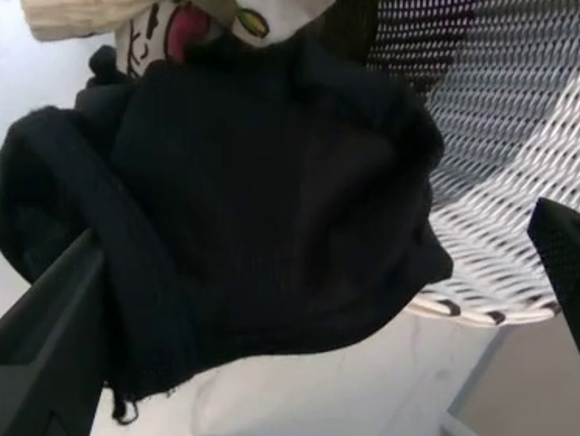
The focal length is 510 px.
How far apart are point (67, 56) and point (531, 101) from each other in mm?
485

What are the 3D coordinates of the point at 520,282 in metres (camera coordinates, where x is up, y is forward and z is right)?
(-0.040, 0.305, 0.141)

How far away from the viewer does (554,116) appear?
1.524 ft

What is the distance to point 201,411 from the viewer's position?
793 millimetres

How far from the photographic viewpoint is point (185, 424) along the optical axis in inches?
30.97

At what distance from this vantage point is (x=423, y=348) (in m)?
1.04

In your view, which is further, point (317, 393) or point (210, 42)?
point (317, 393)

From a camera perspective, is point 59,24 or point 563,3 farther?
point 563,3

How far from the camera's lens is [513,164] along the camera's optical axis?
448mm

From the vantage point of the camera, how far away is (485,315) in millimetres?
263

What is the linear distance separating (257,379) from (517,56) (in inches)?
23.93

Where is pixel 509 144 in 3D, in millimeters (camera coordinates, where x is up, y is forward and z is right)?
(69, 470, 207)

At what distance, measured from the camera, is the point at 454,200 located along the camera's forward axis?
16.69 inches

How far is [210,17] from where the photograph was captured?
0.16 metres

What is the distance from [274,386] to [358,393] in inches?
8.15

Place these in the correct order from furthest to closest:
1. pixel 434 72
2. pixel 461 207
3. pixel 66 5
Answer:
1. pixel 434 72
2. pixel 461 207
3. pixel 66 5

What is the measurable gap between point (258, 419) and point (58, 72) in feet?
2.06

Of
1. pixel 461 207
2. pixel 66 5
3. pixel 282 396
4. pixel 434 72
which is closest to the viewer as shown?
pixel 66 5

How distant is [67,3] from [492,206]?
34.8cm

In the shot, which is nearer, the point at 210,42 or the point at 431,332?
the point at 210,42

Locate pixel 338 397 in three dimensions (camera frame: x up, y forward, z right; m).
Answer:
(-0.342, 0.952, 0.092)

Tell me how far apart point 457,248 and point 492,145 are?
18.0 centimetres

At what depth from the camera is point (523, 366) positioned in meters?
1.12
